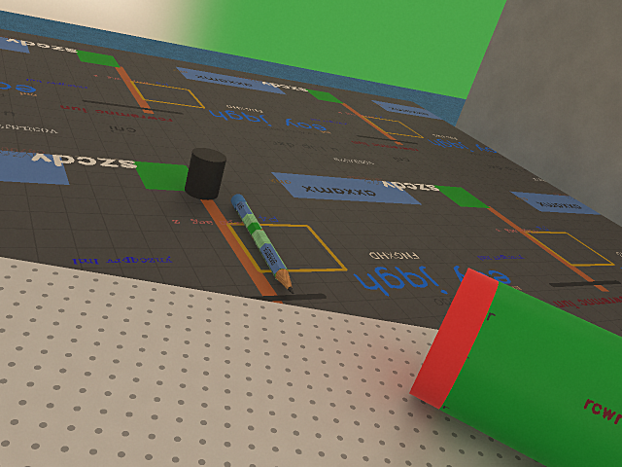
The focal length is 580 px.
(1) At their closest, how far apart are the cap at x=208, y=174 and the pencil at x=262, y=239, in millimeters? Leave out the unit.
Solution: 12
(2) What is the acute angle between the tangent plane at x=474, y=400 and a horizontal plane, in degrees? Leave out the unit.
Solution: 82
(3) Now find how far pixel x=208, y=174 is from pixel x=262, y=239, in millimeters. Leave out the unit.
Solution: 72
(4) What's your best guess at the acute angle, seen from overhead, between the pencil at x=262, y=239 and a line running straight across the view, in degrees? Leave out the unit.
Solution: 67
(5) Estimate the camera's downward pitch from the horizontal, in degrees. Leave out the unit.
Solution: 25
